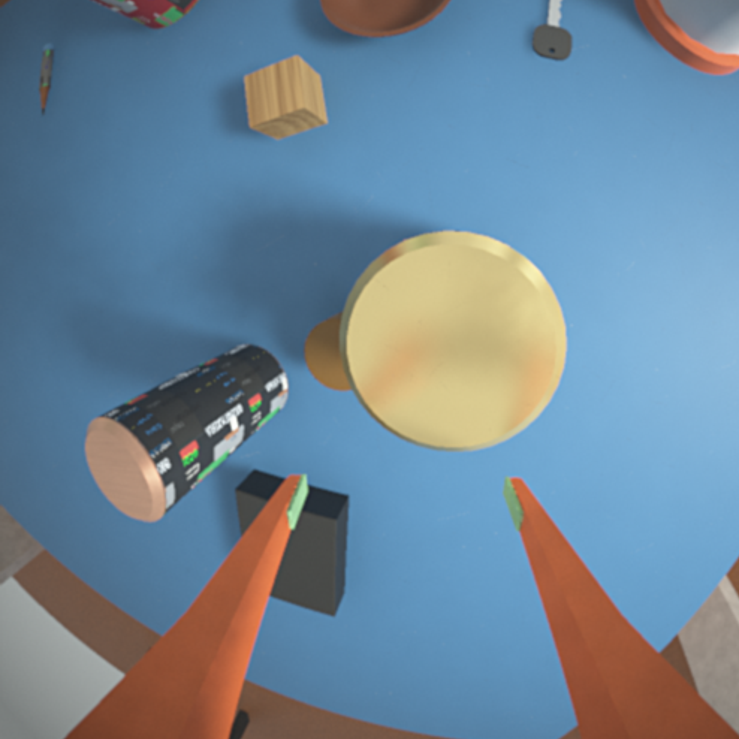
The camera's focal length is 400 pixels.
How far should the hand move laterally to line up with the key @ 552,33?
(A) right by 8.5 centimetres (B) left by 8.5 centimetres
A
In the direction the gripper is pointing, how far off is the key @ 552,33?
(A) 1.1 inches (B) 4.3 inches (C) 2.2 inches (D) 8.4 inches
B
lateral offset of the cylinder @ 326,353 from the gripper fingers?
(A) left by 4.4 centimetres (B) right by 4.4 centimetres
A
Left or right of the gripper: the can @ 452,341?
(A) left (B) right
B
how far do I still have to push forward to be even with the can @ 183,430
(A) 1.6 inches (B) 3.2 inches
A
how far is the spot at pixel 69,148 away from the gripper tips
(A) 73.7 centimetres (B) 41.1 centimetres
B
